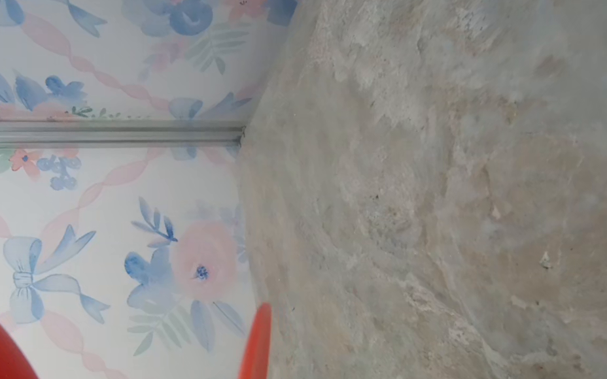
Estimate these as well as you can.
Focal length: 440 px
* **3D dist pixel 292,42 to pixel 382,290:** 31.8 cm
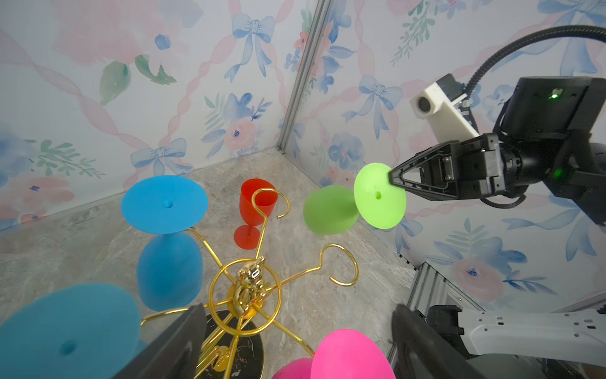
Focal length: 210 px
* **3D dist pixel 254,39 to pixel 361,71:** 33.9 cm
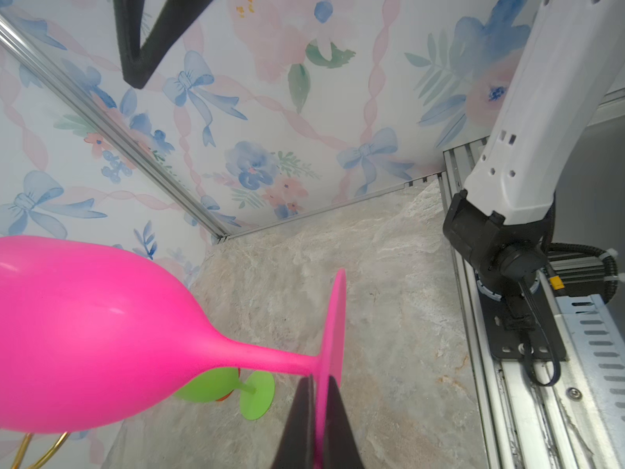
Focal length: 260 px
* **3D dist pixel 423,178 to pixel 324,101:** 26.0 cm
